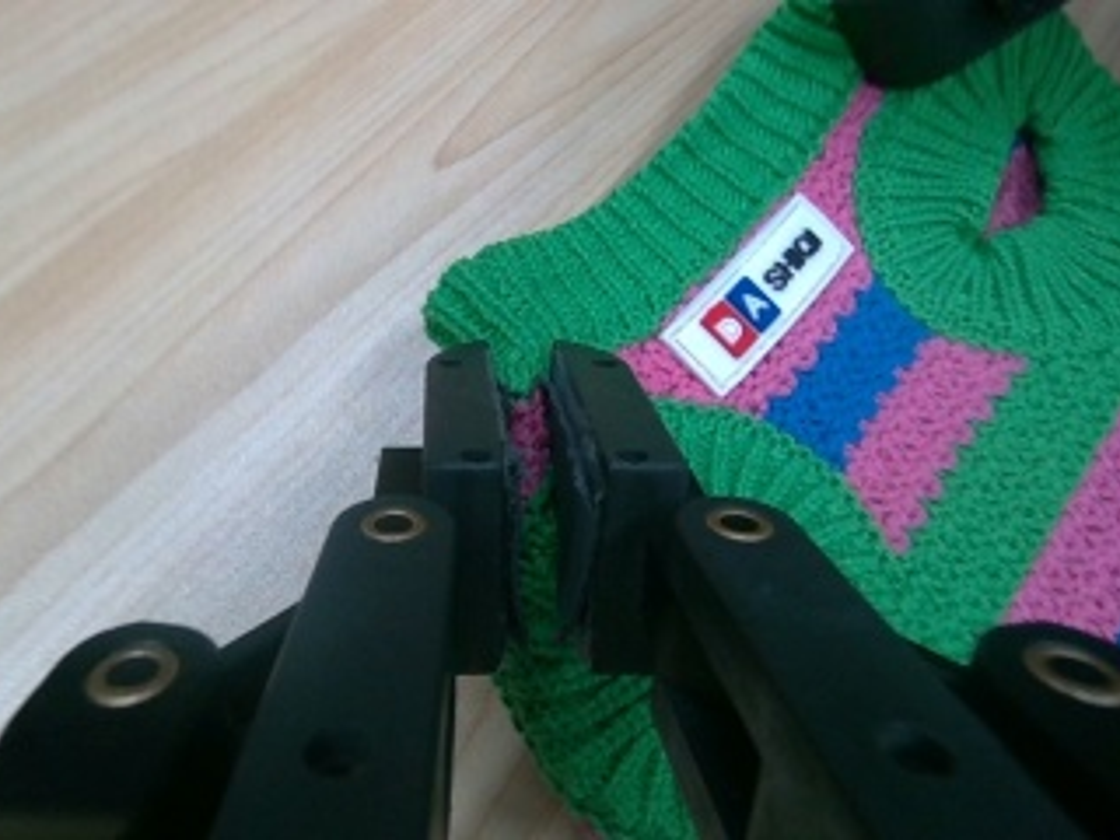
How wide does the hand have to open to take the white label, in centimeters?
1.4 cm
